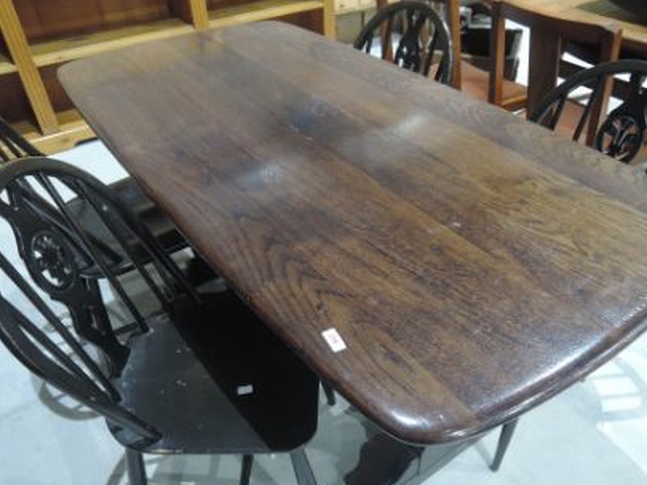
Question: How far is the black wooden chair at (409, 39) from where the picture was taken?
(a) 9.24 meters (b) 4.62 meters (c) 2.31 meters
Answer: c

